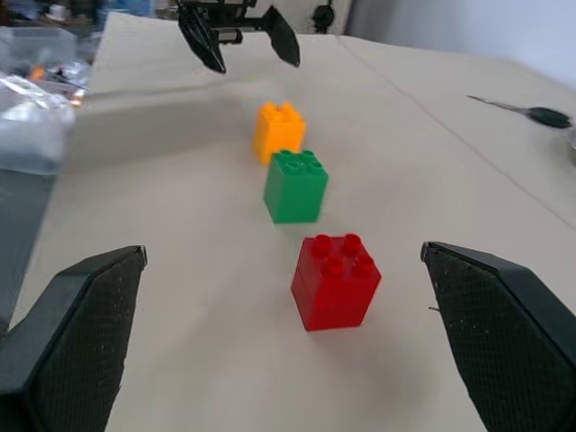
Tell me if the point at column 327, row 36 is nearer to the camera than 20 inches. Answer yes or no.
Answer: No.
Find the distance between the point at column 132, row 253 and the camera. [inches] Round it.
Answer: I'd estimate 4 inches.
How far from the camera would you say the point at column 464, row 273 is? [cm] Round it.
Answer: The depth is 9 centimeters.
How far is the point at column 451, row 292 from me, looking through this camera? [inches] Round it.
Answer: It's 4 inches away.
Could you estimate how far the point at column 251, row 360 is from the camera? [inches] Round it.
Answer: Its depth is about 8 inches.
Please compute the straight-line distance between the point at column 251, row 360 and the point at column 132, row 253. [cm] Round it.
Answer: Just about 12 centimeters.
